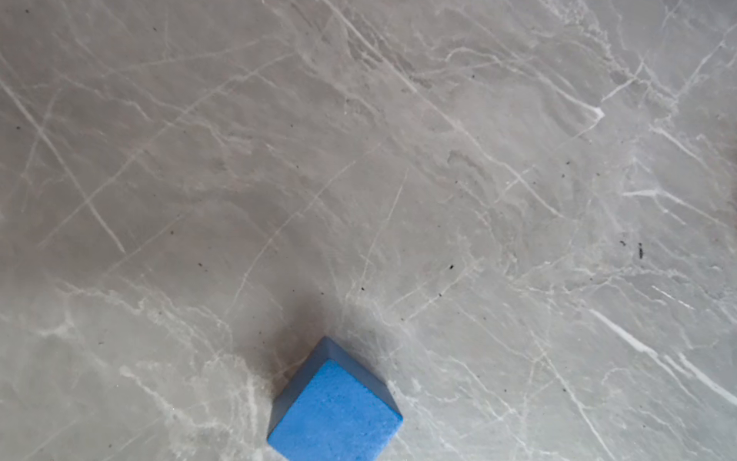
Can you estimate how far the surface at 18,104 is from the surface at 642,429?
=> 24.1 cm
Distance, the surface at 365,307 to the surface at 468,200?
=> 5.0 cm
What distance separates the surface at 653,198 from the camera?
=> 19.3 cm
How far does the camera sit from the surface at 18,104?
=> 16.4 cm
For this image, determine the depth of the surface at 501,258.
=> 18.5 cm
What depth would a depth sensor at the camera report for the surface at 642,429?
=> 19.3 cm
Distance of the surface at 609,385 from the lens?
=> 19.1 cm
